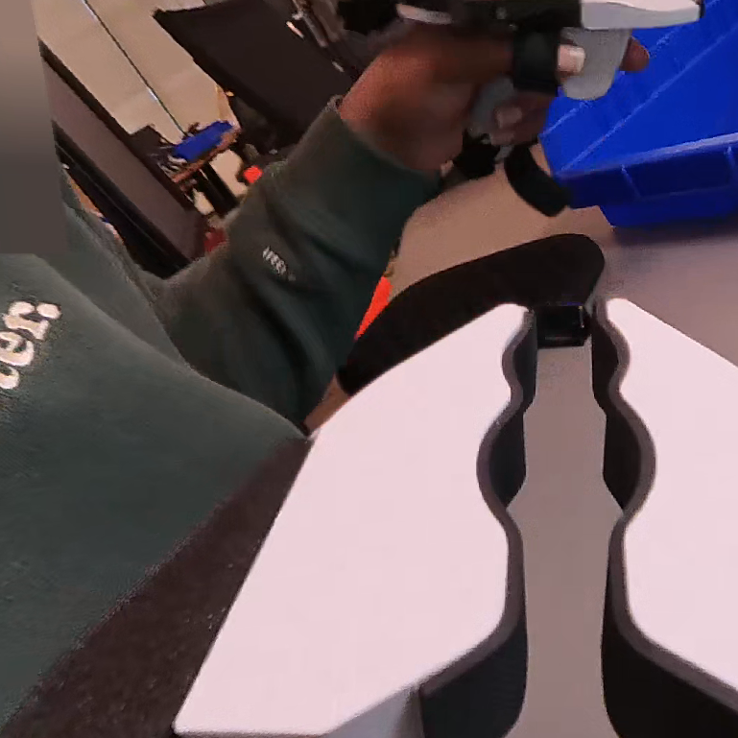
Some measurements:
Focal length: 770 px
Of pixel (192, 332) and pixel (423, 14), the one in front from the camera's view is pixel (423, 14).
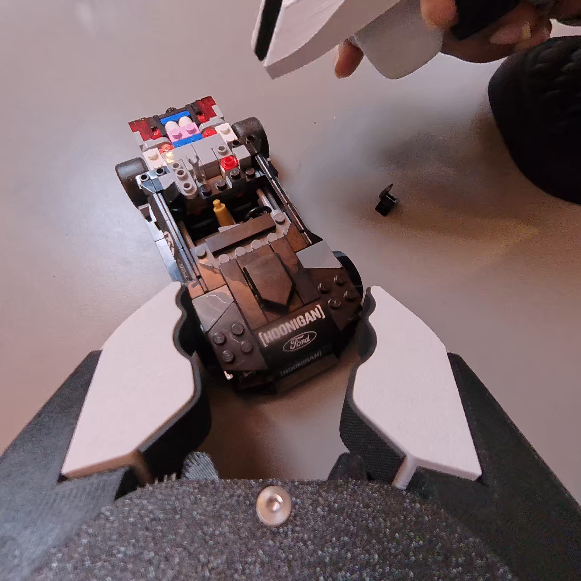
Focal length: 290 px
Of pixel (167, 41) and pixel (480, 339), the one in front from the camera's view is pixel (480, 339).
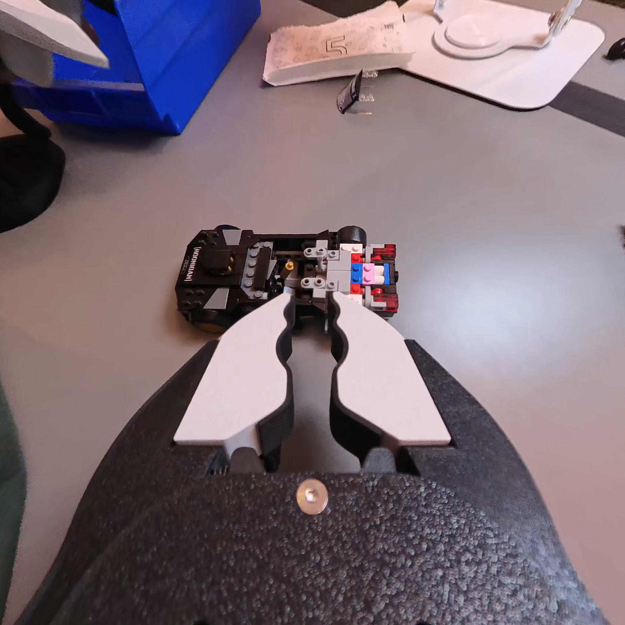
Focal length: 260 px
Of pixel (312, 268) and pixel (124, 455), the one in front from the camera's view is pixel (124, 455).
